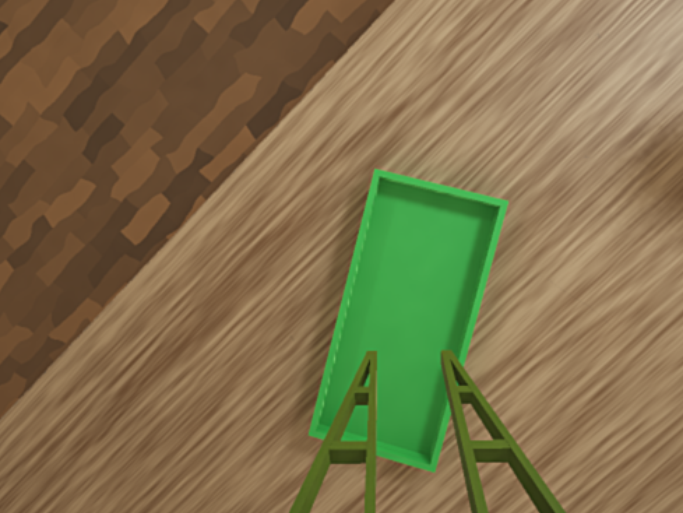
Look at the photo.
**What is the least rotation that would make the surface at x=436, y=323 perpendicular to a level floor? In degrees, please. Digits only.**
90

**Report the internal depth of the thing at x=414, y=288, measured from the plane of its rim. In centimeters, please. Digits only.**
1.0

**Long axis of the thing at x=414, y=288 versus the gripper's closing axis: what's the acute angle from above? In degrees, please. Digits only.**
75

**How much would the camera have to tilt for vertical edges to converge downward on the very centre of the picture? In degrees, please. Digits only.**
11

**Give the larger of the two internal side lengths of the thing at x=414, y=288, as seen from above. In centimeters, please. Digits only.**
18.1

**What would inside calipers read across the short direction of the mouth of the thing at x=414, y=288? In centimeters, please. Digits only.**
8.2

